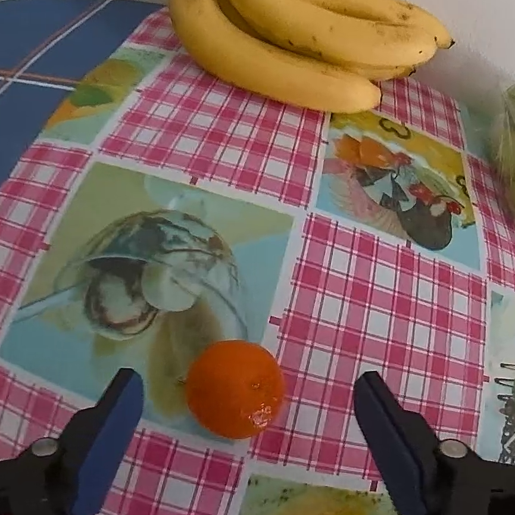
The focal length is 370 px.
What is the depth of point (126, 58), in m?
0.24
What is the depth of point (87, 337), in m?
0.15
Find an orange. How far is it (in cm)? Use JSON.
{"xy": [233, 382], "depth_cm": 12.4}
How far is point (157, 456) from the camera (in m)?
0.14
